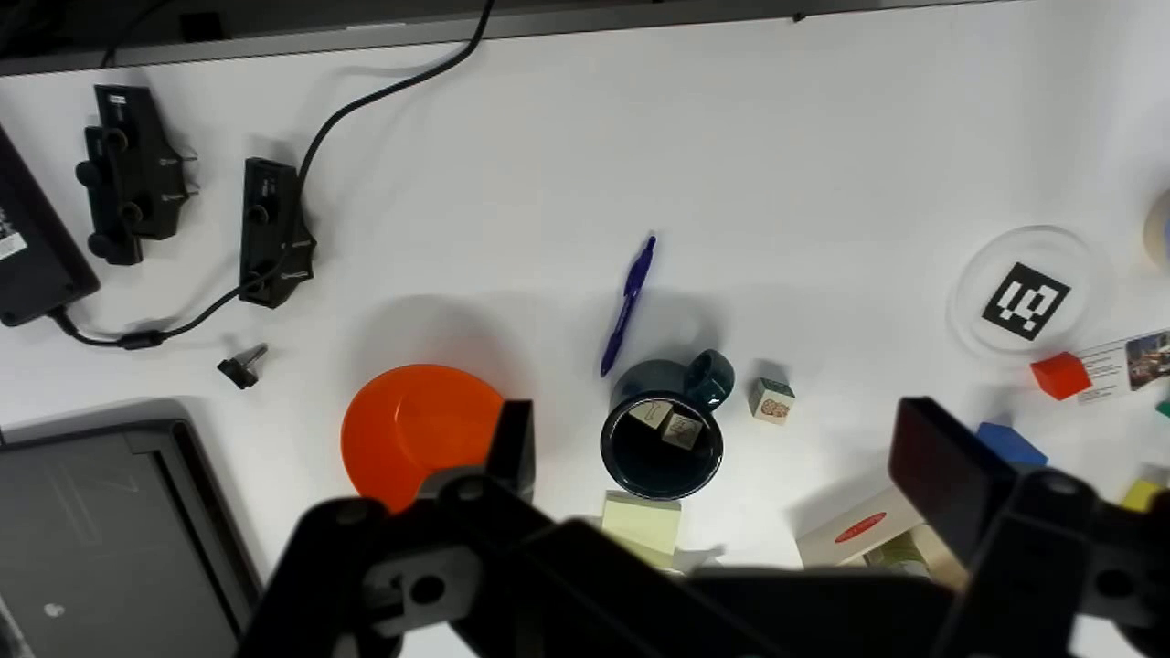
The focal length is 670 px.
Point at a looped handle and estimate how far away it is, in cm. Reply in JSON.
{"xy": [711, 377], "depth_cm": 58.4}
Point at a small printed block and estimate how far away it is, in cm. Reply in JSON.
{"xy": [773, 401], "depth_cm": 61.2}
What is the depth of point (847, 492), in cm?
66.5
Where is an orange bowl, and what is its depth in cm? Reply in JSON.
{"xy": [411, 421], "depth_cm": 67.6}
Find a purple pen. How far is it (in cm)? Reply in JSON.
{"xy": [629, 305], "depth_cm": 61.9}
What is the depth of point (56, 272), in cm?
62.7
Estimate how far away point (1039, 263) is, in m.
0.577
